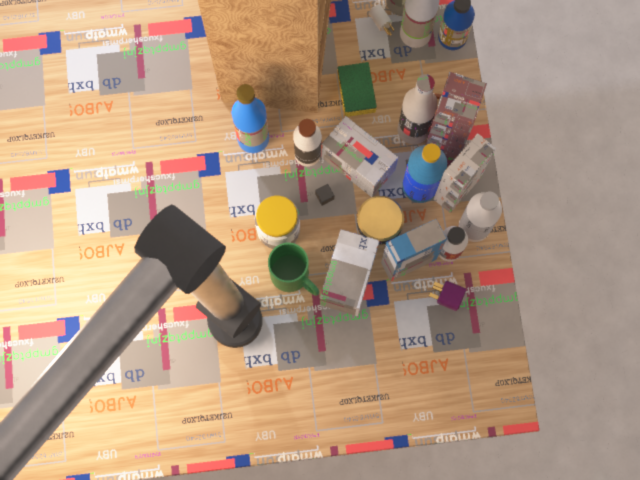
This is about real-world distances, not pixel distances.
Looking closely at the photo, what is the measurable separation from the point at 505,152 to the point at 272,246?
1029 mm

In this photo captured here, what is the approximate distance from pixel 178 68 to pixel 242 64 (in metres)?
0.250

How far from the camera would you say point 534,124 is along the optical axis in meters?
2.762

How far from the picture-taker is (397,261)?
69.69 inches

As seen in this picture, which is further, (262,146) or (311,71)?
(262,146)

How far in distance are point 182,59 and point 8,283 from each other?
52.9 cm

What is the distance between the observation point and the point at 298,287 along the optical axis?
1902 mm

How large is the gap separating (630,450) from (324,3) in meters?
1.389

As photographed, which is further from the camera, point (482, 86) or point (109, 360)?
point (482, 86)

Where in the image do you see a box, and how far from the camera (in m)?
[358, 156], 1.900 m

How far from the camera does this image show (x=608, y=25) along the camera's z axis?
282.8 cm

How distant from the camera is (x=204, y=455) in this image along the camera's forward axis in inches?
73.02

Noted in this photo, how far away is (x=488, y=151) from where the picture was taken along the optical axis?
1804 mm

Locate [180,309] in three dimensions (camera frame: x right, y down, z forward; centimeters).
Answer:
(-25.1, 12.5, 191.5)

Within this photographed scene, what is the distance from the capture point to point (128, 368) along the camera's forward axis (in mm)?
1890

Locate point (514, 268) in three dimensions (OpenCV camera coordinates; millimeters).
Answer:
(488, 72, 2672)

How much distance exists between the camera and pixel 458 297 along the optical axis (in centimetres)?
188.8

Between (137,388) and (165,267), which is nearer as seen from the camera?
(165,267)
